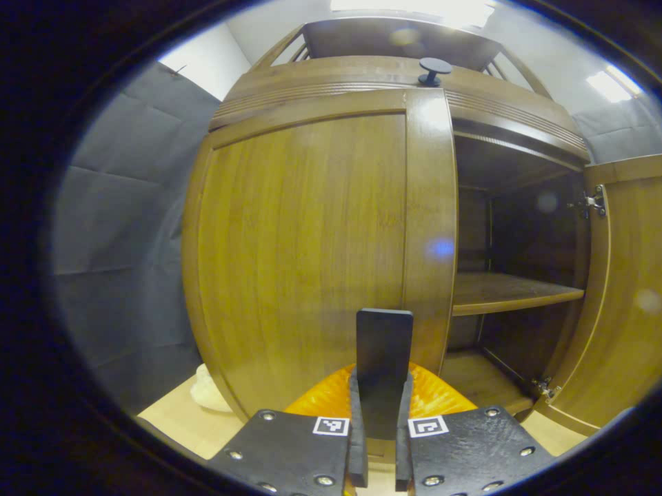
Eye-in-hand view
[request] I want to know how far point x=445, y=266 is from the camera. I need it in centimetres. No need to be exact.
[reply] 14 cm
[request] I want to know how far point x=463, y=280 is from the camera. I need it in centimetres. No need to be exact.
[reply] 37 cm
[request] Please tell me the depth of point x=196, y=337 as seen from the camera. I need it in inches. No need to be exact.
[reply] 10 in
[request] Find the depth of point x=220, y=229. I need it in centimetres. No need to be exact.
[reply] 23 cm
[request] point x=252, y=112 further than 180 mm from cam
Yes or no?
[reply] Yes
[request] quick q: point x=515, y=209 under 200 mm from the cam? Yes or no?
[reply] No
